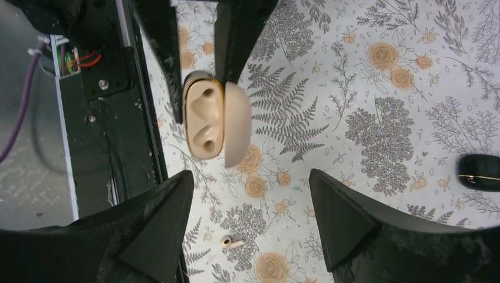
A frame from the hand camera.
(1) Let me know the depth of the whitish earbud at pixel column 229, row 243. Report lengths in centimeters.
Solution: 32.8
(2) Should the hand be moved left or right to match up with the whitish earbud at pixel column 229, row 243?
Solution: left
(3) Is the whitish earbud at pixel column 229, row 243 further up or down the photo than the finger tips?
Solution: down
